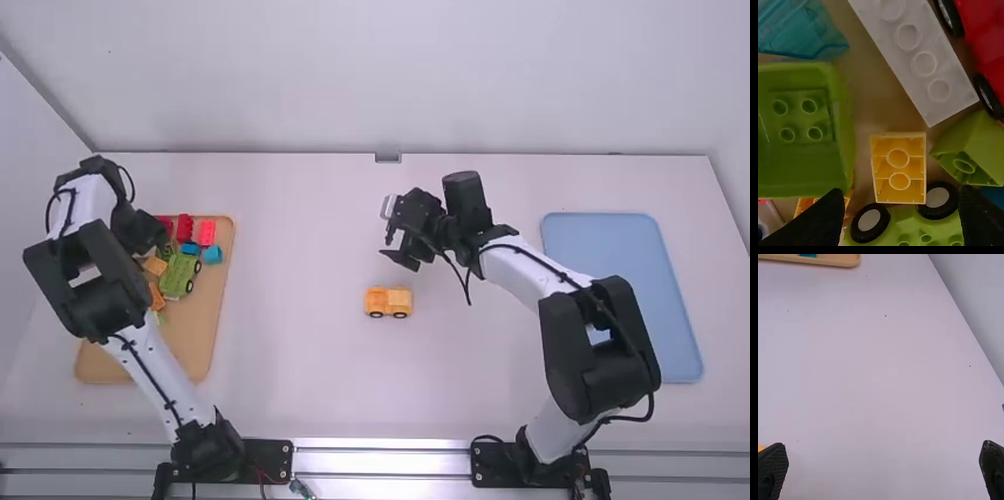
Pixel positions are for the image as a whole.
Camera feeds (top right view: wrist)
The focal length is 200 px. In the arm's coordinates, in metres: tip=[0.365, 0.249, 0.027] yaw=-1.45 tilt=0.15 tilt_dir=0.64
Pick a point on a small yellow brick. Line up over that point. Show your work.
Small yellow brick: pixel (899, 169)
Where the gripper would land: (905, 168)
Gap right in the picture ≈ -0.003 m
Gap up in the picture ≈ -0.003 m
Picture right, in the arm's axes = (cos(yaw), sin(yaw)) = (cos(-1.45), sin(-1.45)) = (0.121, -0.993)
Picture up, in the arm's axes = (-sin(yaw), cos(yaw)) = (0.993, 0.121)
Move = gap right × picture right + gap up × picture up = -0.003 × (0.121, -0.993) + (-0.003) × (0.993, 0.121) = (-0.003, 0.003) m
Target = tip + move = (0.365, 0.249) + (-0.003, 0.003) = (0.362, 0.252) m
Length of the move = √((-0.003)² + 0.003²) = 0.004 m
Already lined up (within 0.02 m)? 0.004 < 0.02, so yes
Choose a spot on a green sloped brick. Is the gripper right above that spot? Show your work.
Green sloped brick: pixel (974, 148)
Where the gripper would land: (905, 168)
Gap right in the picture ≈ 0.037 m
Gap up in the picture ≈ 0.017 m
Picture right, in the arm's axes = (cos(yaw), sin(yaw)) = (cos(-1.45), sin(-1.45)) = (0.121, -0.993)
Picture up, in the arm's axes = (-sin(yaw), cos(yaw)) = (0.993, 0.121)
Move = gap right × picture right + gap up × picture up = 0.037 × (0.121, -0.993) + 0.017 × (0.993, 0.121) = (0.021, -0.035) m
Target = tip + move = (0.365, 0.249) + (0.021, -0.035) = (0.386, 0.214) m
Length of the move = √(0.021² + (-0.035)²) = 0.041 m
Lined up (within 0.02 m)? 0.041 ≥ 0.02, so no
